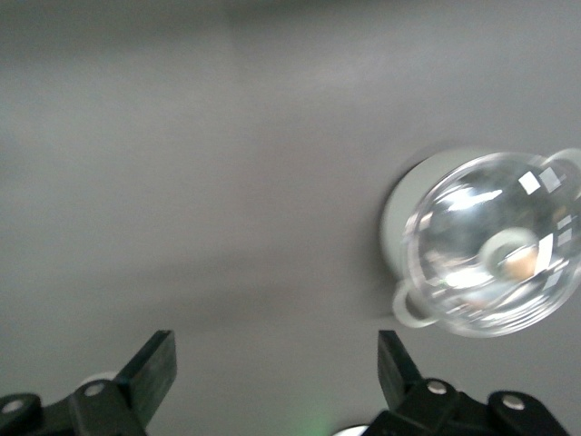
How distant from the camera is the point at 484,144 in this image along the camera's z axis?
55.2 cm

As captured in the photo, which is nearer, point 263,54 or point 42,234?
point 263,54

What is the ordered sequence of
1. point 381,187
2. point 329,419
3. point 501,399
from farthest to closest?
1. point 329,419
2. point 381,187
3. point 501,399

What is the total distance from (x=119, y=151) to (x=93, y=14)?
0.199 metres

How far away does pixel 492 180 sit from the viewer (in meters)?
0.518

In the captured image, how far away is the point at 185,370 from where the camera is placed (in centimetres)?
65.1

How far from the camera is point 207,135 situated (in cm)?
55.2

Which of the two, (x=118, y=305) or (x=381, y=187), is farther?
(x=118, y=305)

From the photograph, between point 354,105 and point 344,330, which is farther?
point 344,330

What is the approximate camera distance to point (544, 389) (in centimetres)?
65.5

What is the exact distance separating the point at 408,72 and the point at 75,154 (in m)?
0.538

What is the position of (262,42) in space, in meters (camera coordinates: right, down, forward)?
(-0.045, -0.264, 0.520)

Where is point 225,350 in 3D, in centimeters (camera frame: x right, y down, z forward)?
(-12.3, 23.9, 64.1)

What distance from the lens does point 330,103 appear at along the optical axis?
53.9cm

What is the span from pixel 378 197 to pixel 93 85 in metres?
0.478

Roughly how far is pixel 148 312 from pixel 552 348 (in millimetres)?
735

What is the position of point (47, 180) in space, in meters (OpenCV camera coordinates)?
(-0.402, -0.064, 0.570)

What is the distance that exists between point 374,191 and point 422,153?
95 mm

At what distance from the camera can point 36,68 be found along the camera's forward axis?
531mm

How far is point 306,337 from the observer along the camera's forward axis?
633 mm

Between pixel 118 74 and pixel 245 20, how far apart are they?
21.0 centimetres

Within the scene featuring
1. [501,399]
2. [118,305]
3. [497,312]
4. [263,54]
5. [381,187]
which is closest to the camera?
[501,399]

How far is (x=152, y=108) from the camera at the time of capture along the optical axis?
54.3 centimetres
